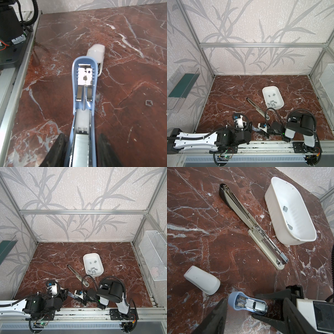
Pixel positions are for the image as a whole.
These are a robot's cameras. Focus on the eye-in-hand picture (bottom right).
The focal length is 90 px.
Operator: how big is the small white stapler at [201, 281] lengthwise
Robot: I make the small white stapler at [201, 281] about 0.060 m.
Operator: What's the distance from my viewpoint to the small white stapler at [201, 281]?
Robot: Approximately 0.154 m.
